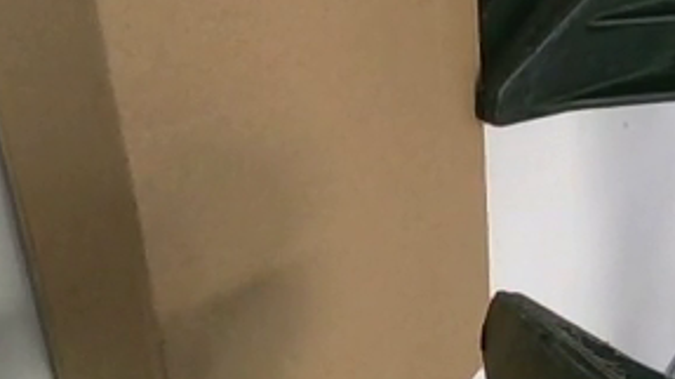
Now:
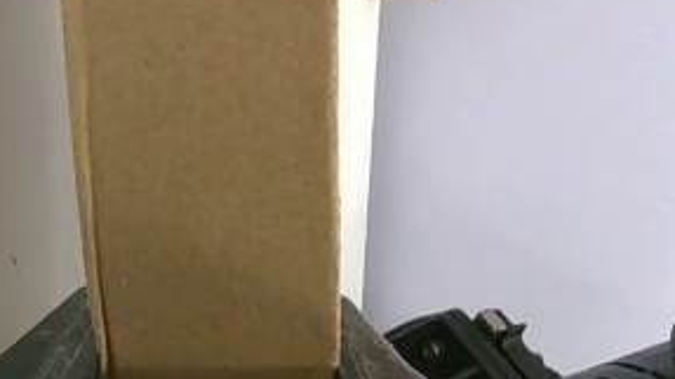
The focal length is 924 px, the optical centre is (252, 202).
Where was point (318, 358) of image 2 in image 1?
moved
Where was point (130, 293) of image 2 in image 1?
moved
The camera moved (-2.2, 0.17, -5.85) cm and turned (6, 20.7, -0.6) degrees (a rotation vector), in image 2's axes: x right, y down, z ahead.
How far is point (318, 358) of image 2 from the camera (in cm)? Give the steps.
Match in image 1: it moved, so can't triangulate
Estimated depth ~ 11.0 cm
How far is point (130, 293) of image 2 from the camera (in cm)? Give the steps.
Match in image 1: it moved, so can't triangulate
Estimated depth ~ 10.8 cm
